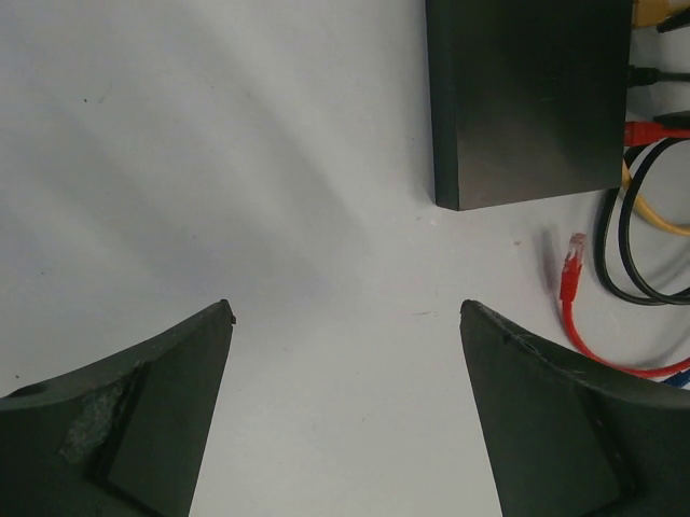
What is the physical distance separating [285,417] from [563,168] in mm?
197

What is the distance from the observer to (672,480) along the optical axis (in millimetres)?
57

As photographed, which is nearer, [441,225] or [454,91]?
[454,91]

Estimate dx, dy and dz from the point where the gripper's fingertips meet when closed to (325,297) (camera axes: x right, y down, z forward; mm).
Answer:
(-10, 1, 70)

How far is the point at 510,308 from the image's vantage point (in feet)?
0.851

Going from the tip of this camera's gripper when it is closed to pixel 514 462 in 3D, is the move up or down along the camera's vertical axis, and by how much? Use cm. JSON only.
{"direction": "down", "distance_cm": 3.2}

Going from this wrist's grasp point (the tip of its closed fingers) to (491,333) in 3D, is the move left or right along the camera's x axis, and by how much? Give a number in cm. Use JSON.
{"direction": "right", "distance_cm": 4.3}

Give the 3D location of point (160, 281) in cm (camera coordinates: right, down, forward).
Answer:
(-8.6, 0.9, 19.2)

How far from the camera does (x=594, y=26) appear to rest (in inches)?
8.03

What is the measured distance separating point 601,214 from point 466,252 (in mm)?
100

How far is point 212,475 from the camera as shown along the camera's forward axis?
0.726ft

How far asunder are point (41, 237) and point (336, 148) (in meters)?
0.133

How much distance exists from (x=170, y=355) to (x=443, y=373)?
189 millimetres

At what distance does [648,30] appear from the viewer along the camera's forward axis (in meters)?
0.246

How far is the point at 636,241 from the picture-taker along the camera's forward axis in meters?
0.281

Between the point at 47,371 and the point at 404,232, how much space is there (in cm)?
18.0

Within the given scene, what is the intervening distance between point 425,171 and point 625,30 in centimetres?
12.1

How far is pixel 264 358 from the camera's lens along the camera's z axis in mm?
216

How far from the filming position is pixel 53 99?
164 millimetres

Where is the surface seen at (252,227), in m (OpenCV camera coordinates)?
(-0.045, -0.016, 0.199)

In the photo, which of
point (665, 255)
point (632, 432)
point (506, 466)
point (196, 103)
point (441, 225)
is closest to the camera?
point (632, 432)

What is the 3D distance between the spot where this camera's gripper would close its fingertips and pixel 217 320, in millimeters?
43

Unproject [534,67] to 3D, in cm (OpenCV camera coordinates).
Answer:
(8.9, -9.3, 19.9)

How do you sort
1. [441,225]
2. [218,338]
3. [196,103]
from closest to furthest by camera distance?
[218,338], [196,103], [441,225]

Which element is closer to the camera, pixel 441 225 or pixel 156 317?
pixel 156 317

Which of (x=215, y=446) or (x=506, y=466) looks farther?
(x=215, y=446)

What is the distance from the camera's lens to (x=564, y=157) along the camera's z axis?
21.5cm
